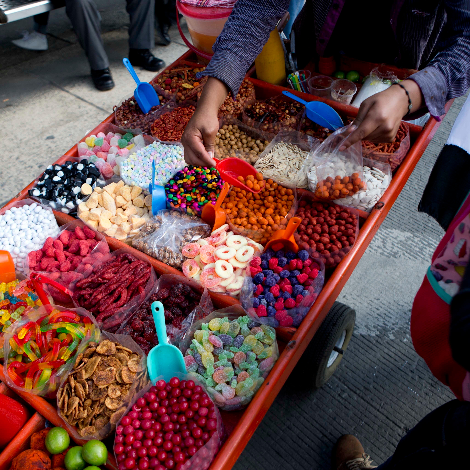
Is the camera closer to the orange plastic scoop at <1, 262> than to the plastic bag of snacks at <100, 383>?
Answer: No.
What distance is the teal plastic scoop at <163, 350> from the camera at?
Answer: About 81.2 centimeters.
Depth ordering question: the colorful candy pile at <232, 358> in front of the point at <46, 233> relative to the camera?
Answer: Yes.
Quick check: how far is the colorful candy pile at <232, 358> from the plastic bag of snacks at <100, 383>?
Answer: About 23.6 centimeters.
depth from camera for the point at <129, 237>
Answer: About 103.4 centimeters.
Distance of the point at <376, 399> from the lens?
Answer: About 116.9 centimeters.
